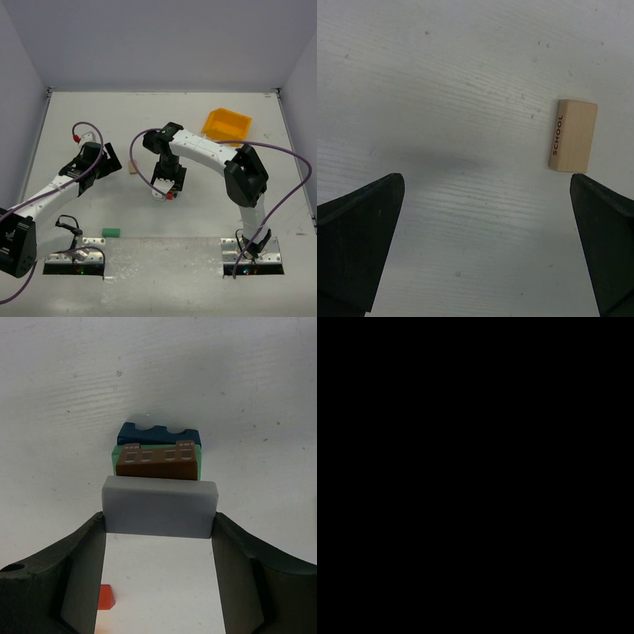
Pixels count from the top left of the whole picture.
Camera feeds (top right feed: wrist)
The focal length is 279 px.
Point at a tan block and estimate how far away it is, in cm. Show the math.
Location: (574, 135)
Edge pixels: (567, 172), (578, 100)
Span in the image = √((578 − 567)² + (172 − 100)²) = 73 px
Real span ≈ 5.9 cm
Depth = focal length × real span ÷ span in the image = 279 × 5.9 ÷ 73 = 22.5 cm
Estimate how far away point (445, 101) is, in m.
0.206
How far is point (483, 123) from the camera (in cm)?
21.6
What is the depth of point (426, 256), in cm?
21.7
